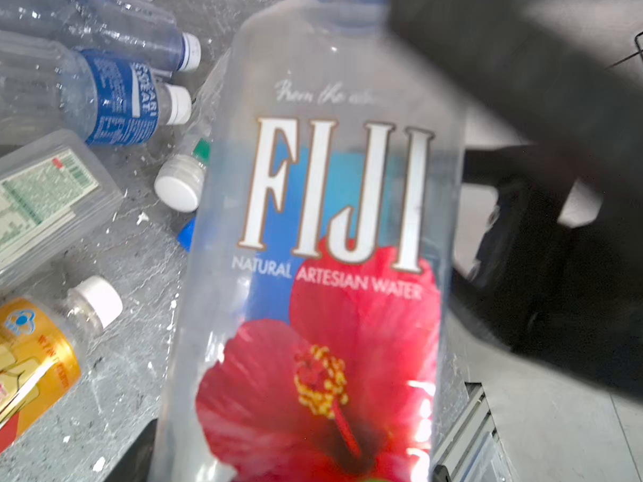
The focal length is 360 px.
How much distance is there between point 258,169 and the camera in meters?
0.070

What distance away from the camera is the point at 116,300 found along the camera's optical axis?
21.4 centimetres

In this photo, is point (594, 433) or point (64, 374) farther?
point (594, 433)

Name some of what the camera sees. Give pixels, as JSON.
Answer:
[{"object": "clear Fiji bottle", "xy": [314, 267]}]

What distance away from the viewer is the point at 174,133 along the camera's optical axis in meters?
0.329

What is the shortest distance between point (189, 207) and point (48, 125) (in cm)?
11.2

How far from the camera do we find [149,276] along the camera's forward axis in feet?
0.905

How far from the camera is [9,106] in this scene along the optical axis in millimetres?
184

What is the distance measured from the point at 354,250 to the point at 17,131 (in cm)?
24.0

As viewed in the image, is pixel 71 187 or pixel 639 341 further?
pixel 71 187

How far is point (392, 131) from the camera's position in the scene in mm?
69

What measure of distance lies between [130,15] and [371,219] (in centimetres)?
30.6

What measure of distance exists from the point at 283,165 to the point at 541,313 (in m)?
0.102

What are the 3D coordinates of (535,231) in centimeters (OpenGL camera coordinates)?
(7.0, 0.3, -13.0)

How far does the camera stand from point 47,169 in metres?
0.185

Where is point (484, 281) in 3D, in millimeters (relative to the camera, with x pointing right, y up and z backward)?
(54, -13, -130)

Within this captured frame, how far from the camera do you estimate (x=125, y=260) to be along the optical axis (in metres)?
0.264

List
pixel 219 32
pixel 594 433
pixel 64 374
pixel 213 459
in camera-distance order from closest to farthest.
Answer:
pixel 213 459
pixel 64 374
pixel 219 32
pixel 594 433
